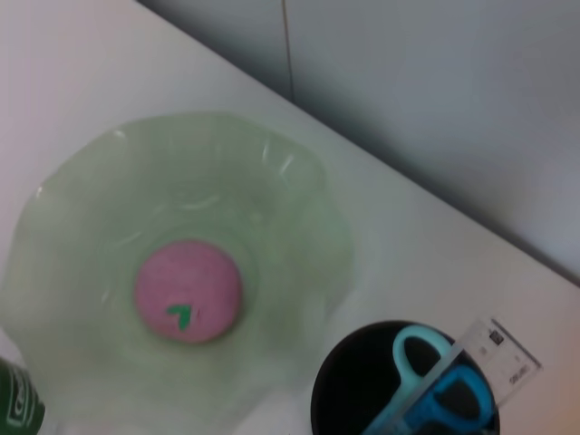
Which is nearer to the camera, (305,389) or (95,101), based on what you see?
(305,389)

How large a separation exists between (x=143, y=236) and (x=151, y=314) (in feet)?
0.279

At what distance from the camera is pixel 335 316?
0.376 meters

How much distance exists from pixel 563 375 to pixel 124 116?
1.264ft

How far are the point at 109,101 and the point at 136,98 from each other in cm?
2.3

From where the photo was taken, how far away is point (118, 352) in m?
0.364

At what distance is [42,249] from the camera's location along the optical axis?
360 mm

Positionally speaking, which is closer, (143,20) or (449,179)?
(449,179)

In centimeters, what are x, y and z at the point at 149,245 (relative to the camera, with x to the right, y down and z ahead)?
(-10.8, 1.9, 40.3)

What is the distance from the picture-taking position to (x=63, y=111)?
476 mm

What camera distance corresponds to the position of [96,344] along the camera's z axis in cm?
35.5

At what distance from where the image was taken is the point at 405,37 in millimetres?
350

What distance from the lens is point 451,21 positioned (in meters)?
0.316

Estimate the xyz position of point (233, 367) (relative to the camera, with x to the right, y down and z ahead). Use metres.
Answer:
(-0.041, 0.098, 0.362)

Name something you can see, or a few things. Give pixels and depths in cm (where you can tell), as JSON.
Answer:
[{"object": "cup", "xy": [362, 381]}, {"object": "scissors", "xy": [435, 391], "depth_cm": 24.2}]

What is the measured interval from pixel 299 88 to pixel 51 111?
0.706 feet

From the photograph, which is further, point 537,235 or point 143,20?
point 143,20

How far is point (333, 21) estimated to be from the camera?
1.278 feet
